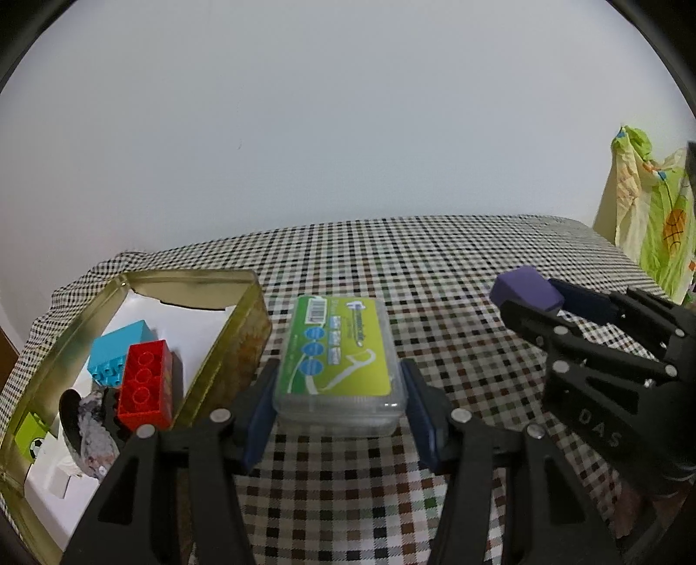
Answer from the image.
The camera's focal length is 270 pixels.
How far is pixel column 245, row 411 from me, looking through this camera (millimetres)? Digits only. 76
Tell me how much more distant pixel column 500, row 245 is than pixel column 310, row 416. Report lengths in millimetres. Digits only. 216
camera to pixel column 486, row 413 distance pls
Report lengths in millimetres. Digits only. 138
does pixel column 292, row 75 exceed 600mm in distance from the camera
(yes/no) no
Judging from the image, how far is pixel column 500, row 245 from pixel column 486, row 413 (millimetres)? Digits only. 245
What's the camera's distance to pixel column 440, row 156 (millimetres)? Digits only. 347
In this picture, how far from the camera is pixel column 213, row 421 (millimetres)? Digits only. 69
Estimate how far pixel column 310, row 416 lies from pixel column 213, row 421 in the physical scene. Report lengths in millimetres. Digits only. 35
